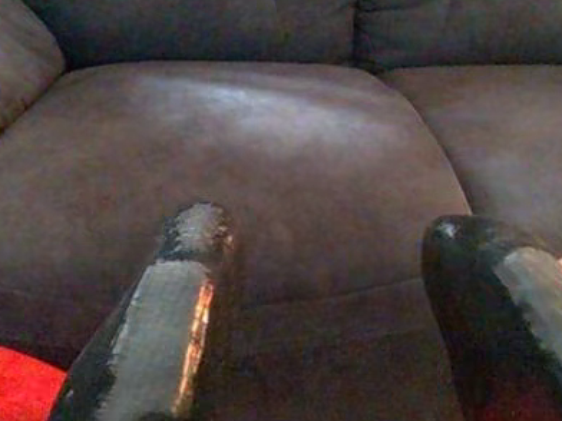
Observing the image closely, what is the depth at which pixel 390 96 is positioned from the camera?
742 millimetres

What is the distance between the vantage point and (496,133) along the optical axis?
0.654 metres

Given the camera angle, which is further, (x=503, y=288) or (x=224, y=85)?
(x=224, y=85)

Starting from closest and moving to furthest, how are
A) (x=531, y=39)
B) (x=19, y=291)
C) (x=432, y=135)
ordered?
(x=19, y=291) < (x=432, y=135) < (x=531, y=39)

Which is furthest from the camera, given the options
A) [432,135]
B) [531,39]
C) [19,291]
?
[531,39]

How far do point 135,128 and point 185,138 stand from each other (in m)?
0.060

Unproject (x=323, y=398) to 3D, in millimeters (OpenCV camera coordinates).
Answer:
(38, 171, 520)

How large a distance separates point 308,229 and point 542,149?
29.3cm

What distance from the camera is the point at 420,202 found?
545 millimetres

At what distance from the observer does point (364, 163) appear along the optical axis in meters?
0.568

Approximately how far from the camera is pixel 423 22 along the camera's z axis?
912 mm

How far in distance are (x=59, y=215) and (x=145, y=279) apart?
17.90 inches

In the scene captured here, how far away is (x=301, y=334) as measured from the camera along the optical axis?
0.493 meters

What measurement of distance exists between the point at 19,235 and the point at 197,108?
9.71 inches

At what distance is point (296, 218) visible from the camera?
1.665 feet

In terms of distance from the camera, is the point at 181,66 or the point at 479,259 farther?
the point at 181,66

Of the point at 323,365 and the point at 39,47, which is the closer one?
the point at 323,365

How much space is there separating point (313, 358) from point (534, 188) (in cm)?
27.8

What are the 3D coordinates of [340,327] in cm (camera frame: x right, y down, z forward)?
(5.1, 10.1, 49.5)

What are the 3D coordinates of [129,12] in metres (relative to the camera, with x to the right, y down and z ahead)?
(-0.227, -0.297, 0.849)

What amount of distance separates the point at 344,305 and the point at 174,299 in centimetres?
43.9

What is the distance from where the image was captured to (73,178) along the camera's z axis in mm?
520

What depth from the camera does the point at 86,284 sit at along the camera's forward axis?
46.5 cm
